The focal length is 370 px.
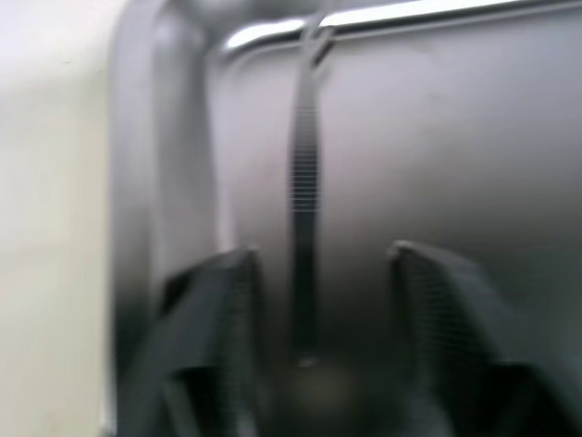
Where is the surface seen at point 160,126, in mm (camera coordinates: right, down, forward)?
(-36, -26, 102)

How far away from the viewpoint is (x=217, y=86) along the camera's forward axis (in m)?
0.123

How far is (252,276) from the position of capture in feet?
0.264

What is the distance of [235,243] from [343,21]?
0.290 feet

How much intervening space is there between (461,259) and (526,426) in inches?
1.29

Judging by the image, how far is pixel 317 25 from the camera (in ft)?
0.414

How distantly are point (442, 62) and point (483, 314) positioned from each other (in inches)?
4.00

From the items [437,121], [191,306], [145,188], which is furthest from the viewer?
[437,121]

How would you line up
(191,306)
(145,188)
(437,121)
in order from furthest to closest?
(437,121), (145,188), (191,306)

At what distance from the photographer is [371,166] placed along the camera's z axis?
0.367 feet

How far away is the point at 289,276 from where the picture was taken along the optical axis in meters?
0.101

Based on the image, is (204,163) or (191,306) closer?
(191,306)

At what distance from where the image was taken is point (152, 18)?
4.58 inches

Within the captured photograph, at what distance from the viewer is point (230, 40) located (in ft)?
0.408

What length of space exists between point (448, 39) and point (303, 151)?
72 millimetres

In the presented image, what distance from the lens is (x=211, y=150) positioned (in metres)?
0.115

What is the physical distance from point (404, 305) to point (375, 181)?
0.124 ft

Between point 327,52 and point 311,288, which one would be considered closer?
point 311,288

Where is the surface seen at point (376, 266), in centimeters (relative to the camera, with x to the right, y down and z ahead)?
(2.3, 1.3, 10.0)

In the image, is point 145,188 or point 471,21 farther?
point 471,21

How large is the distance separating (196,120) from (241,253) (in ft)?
0.174

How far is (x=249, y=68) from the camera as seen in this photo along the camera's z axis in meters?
0.125

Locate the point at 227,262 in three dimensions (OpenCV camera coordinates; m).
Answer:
(-0.014, 0.010, 0.080)
